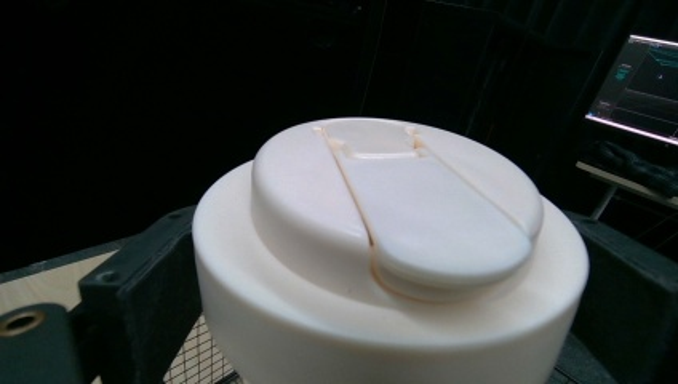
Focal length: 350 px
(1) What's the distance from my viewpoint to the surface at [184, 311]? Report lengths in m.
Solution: 0.077
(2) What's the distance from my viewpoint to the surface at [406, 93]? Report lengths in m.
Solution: 1.547
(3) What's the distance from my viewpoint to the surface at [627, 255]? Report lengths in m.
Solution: 0.068
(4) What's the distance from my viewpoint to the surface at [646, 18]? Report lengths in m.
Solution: 1.328
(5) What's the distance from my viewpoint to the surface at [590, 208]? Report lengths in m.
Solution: 1.615
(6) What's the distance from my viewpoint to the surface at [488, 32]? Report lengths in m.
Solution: 1.297
